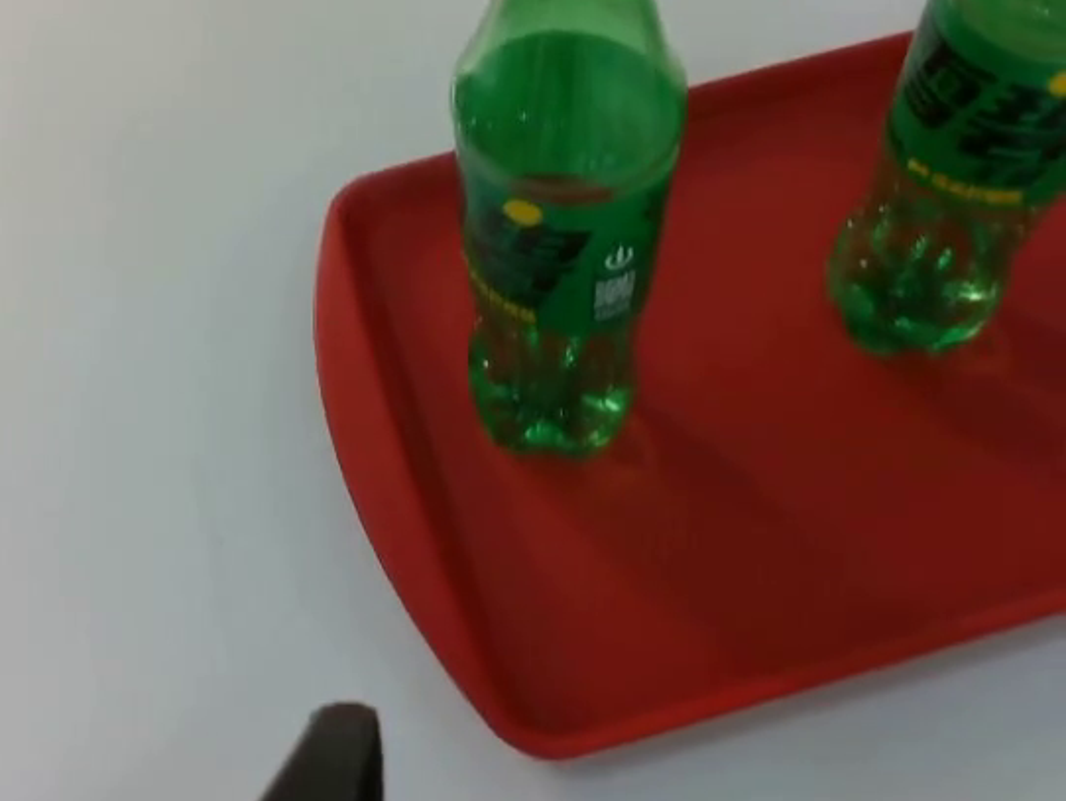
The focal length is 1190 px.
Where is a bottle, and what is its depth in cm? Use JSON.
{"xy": [569, 83], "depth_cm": 29.7}
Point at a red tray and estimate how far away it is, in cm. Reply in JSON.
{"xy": [811, 512], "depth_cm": 42.5}
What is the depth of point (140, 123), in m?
0.536
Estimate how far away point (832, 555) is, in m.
0.417
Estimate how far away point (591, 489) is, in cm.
43.5
